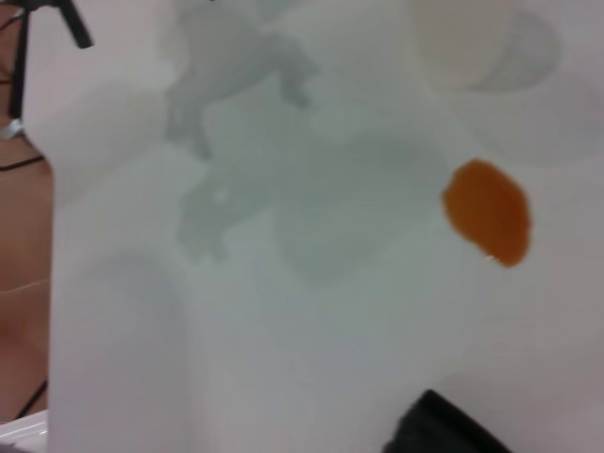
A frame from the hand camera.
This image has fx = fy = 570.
### Compare the depth of the spot at pixel x=125, y=192 and the spot at pixel x=520, y=402; which is closer to the camera?
Closer: the spot at pixel x=520, y=402

### In this photo, does the spot at pixel x=511, y=268 lie less than 71 cm from the point the shot was taken from?
Yep

### From where this photo was taken, how far away is the spot at pixel x=237, y=30? A rough figure will do.
Estimated at 42 cm.

### Taking the spot at pixel x=332, y=282 as the reference, how far behind it is the spot at pixel x=215, y=171 in depth? A rough figure will do.
The spot at pixel x=215, y=171 sits 5 cm further back.

### depth from camera for the spot at pixel x=235, y=248
A rough figure will do.
Looks like 32 cm.

### What is the distance between the spot at pixel x=235, y=248 and the spot at pixel x=125, y=192, measured point to point? A rough figure will do.
About 9 cm.

